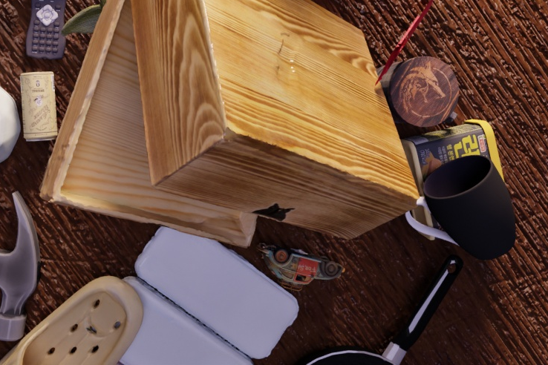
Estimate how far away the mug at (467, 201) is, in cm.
77.9
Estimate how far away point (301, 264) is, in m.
0.81
